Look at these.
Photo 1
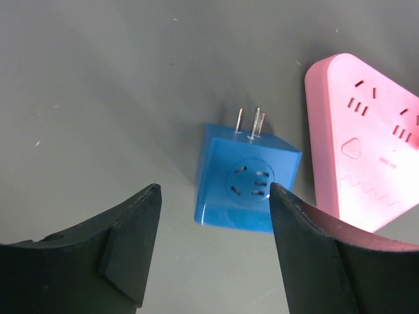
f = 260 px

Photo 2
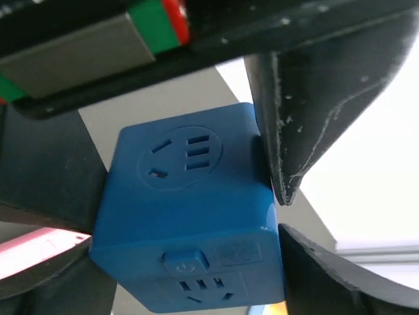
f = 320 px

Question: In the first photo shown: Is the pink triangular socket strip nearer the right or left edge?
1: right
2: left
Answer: 1

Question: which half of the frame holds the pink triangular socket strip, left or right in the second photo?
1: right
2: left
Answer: 2

